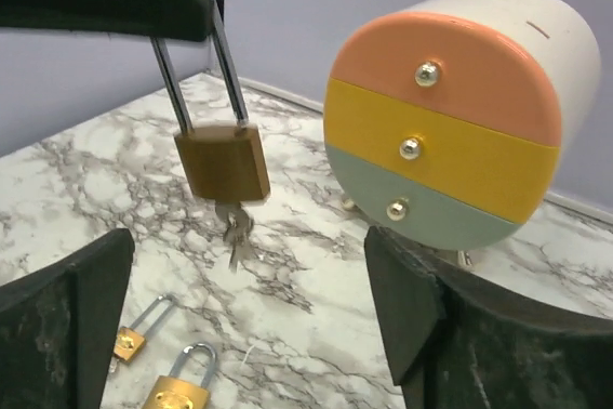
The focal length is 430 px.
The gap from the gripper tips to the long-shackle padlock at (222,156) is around 1.2 inches.
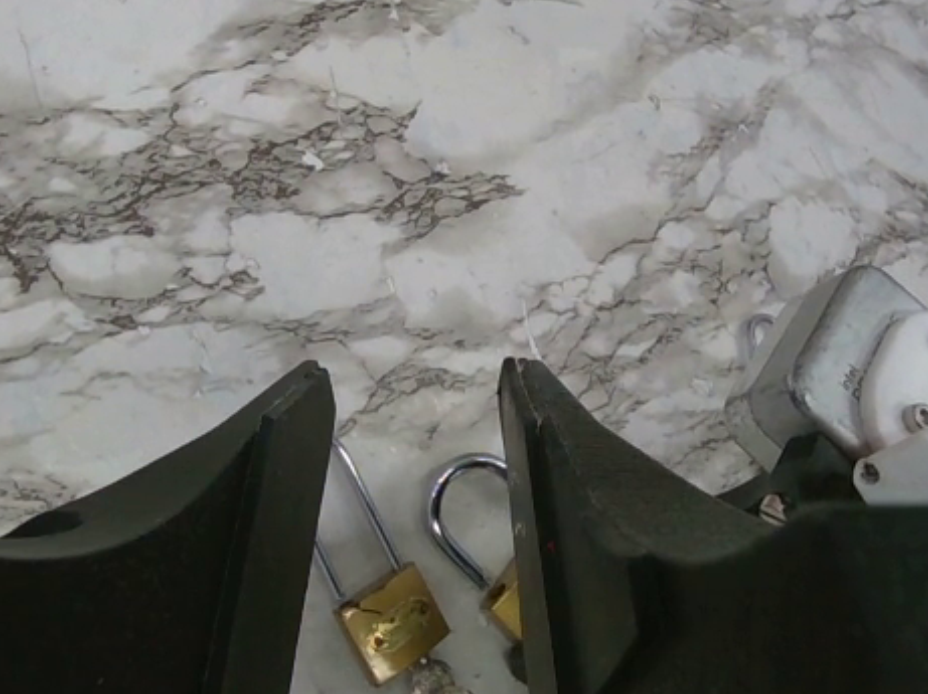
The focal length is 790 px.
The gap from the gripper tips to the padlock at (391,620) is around 5.3 inches.
